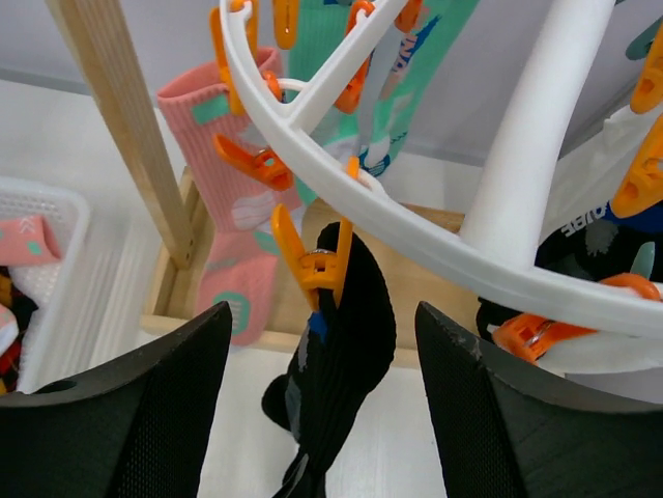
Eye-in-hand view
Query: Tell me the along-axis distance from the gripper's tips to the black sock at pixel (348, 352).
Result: 0.9 in
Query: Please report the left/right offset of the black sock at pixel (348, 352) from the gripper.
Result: 0.5 in to the right
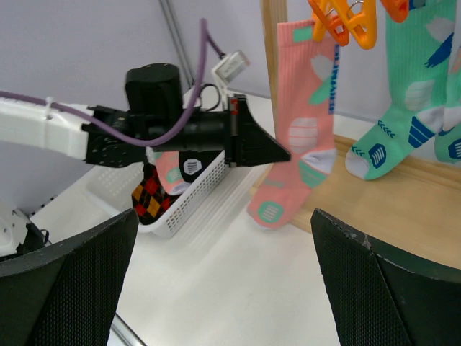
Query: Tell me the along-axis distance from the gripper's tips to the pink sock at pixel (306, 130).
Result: 8.8 in
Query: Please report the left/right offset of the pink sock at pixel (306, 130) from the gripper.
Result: 4.4 in to the right
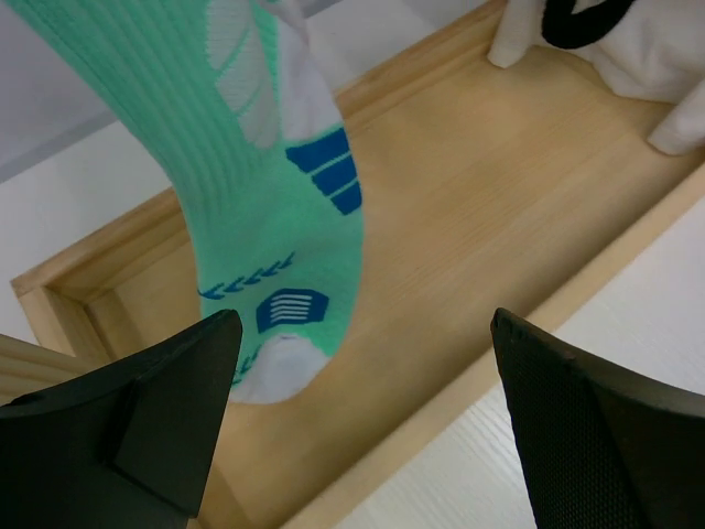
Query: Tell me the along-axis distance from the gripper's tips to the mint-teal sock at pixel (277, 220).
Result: 1.7 in
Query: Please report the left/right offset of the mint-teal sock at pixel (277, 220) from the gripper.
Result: 1.3 in to the left
